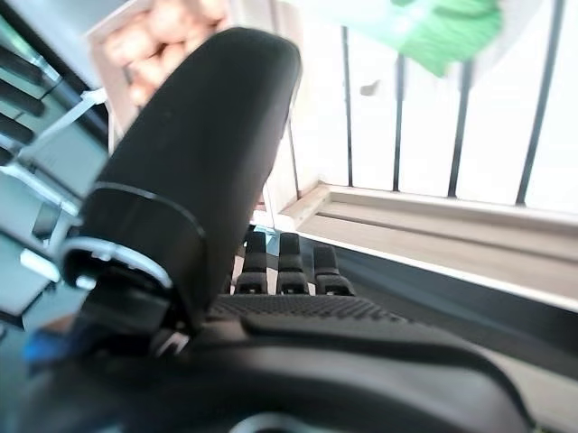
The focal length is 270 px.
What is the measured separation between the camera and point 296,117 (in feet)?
1.42

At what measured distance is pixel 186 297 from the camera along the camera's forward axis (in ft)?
0.17

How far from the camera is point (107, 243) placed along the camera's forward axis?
0.158 feet

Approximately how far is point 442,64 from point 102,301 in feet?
1.37

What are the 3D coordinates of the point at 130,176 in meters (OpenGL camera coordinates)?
(-0.026, 0.008, -0.053)

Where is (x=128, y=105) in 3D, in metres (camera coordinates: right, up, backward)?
(-0.312, 0.257, -0.626)

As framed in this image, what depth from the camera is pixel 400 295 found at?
32.5 centimetres

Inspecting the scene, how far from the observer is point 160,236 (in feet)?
0.17

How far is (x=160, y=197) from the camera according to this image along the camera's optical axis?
5.2cm

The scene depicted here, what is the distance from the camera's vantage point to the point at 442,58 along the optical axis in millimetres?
325

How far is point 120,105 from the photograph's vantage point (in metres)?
0.61

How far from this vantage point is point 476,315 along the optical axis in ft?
0.94

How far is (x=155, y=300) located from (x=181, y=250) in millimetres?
11

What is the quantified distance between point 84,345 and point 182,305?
0.058 ft

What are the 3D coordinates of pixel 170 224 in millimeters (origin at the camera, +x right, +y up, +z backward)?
(-18, -1, -52)

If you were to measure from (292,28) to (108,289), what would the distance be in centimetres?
44.8
